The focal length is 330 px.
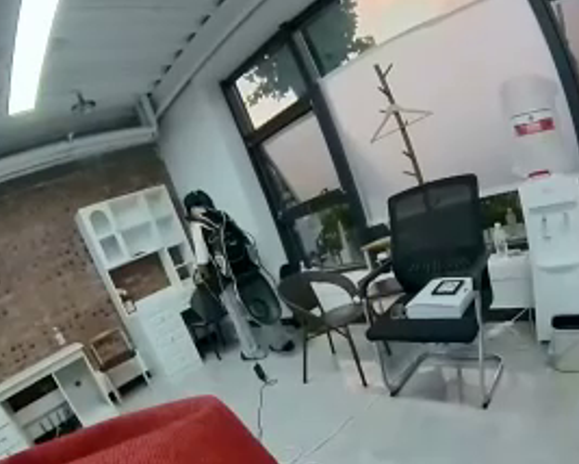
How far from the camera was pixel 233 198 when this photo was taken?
3322 millimetres

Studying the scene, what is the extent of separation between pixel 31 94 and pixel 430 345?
10.476 ft

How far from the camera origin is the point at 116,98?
3286mm

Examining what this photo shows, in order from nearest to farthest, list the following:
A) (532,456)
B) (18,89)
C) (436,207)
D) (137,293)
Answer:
(532,456)
(436,207)
(18,89)
(137,293)

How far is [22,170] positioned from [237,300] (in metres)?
2.474

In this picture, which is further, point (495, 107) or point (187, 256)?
point (187, 256)

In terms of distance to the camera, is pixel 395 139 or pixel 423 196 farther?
pixel 395 139

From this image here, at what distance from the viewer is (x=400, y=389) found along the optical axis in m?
1.546

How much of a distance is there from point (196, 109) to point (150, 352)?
245.2 centimetres

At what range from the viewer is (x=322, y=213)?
3.121m

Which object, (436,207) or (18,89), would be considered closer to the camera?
(436,207)

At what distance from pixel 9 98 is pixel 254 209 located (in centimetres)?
222.3

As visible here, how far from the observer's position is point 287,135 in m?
3.149

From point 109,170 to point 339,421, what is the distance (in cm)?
351.2

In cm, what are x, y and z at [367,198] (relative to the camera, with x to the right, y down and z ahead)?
(62.7, -28.3, 276.6)

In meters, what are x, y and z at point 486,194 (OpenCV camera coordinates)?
(1.299, -0.314, 2.149)

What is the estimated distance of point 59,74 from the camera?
2438mm

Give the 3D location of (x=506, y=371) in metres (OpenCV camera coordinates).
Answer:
(1.100, 0.605, 1.396)

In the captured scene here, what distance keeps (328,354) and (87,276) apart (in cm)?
254.2

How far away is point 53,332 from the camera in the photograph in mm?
2633

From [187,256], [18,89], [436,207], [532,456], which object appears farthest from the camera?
[187,256]

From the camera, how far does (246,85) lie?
3315 millimetres

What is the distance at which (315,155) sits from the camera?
300.7 cm
